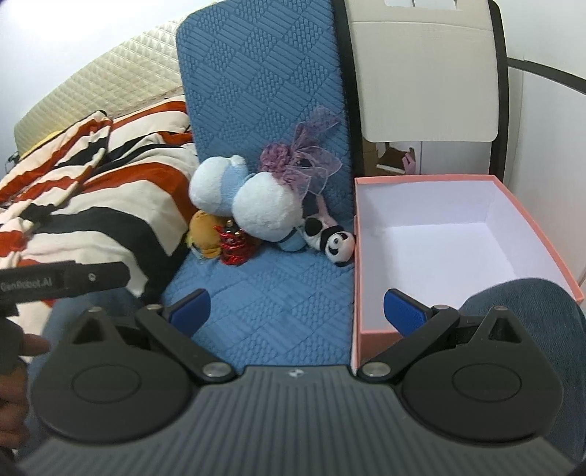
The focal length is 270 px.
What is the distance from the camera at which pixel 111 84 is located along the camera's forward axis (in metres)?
0.877

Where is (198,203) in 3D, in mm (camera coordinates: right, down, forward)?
(-184, -44, 460)

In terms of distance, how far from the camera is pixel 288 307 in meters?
0.407

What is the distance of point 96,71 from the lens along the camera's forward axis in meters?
0.829

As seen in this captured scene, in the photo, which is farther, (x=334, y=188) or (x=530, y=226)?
(x=334, y=188)

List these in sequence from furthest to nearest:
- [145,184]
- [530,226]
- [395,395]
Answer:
1. [145,184]
2. [530,226]
3. [395,395]

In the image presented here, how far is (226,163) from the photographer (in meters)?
0.461

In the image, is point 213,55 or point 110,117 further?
point 110,117

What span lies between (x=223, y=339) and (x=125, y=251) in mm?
231

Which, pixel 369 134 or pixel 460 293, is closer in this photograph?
pixel 460 293

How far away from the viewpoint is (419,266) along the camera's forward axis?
43.6cm

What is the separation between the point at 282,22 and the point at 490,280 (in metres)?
0.582

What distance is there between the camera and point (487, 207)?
459mm

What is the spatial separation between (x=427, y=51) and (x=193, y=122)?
19.27 inches

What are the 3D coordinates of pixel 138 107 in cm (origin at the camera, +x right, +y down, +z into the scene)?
(-70.5, -52.5, 93.4)

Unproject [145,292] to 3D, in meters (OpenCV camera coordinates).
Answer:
(-0.281, 0.116, 0.423)

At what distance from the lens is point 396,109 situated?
0.429m

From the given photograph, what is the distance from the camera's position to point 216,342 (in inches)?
14.40

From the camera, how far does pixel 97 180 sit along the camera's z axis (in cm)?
61.8

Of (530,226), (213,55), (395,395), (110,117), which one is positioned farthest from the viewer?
(110,117)

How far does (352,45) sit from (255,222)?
1.149 feet

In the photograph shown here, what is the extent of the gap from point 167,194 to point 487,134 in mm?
680

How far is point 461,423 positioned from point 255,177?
17.90 inches
